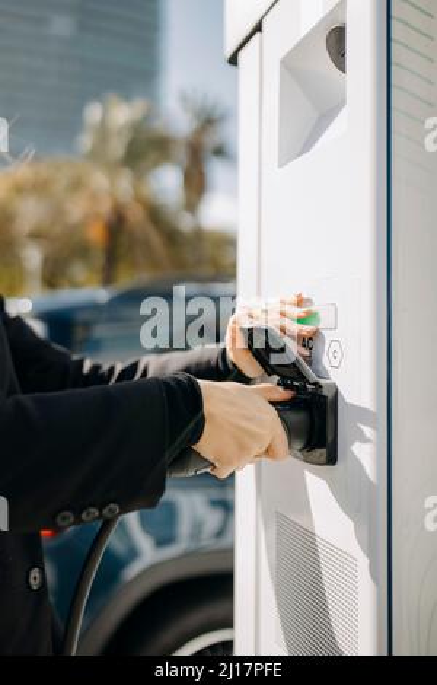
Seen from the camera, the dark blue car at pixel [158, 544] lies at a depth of 4.68 m.
